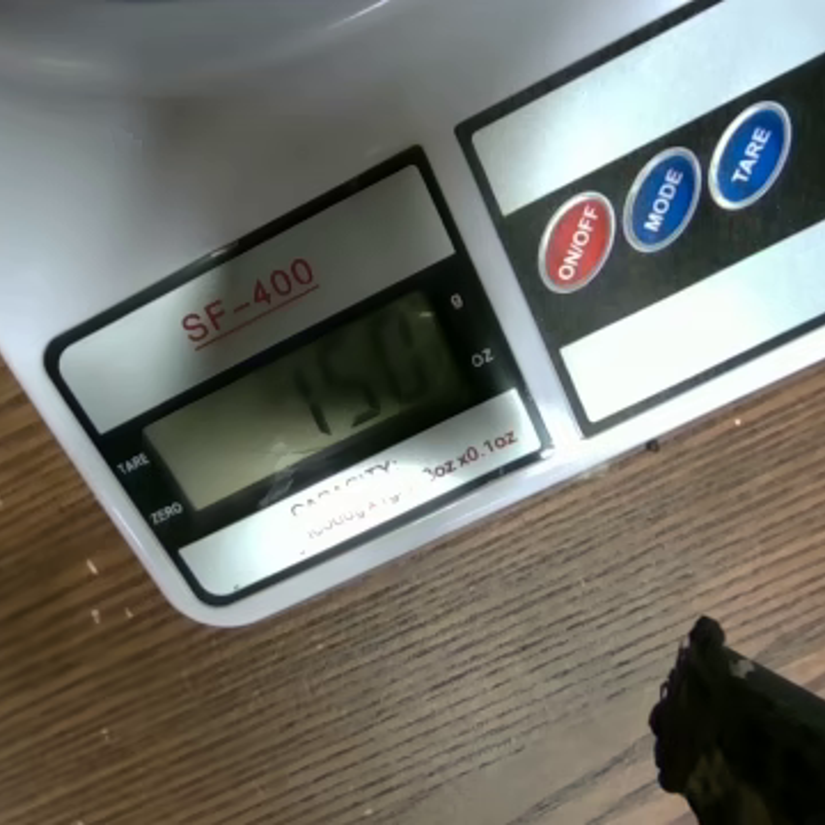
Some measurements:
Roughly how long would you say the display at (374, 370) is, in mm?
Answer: 51 mm.
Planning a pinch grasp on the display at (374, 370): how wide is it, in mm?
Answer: 17 mm.
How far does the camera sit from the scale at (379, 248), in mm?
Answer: 115 mm.
